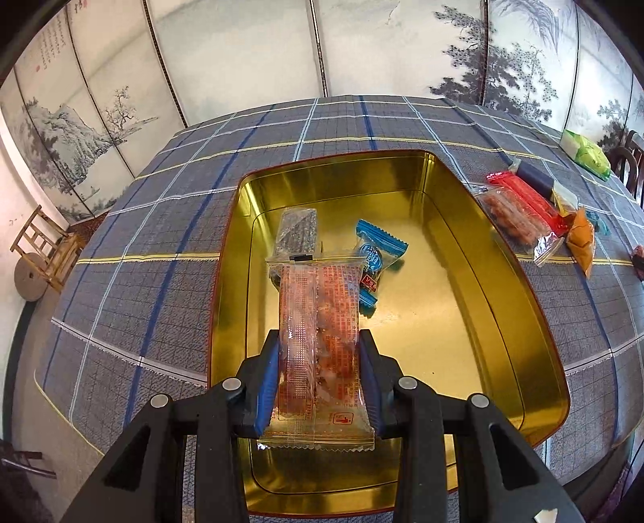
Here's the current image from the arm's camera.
Q1. 200 mm: is the surface at (358, 461) farther than that from the camera?
A1. Nope.

Q2. Depth to the surface at (386, 452), please. I need it in mm.
A2. 110 mm.

Q3. From where this photo was taken, how far away is the surface at (436, 292), in mm?
A3. 166 mm.

Q4. What depth would a depth sensor at the camera report for the surface at (297, 205), in mm?
A4. 232 mm.

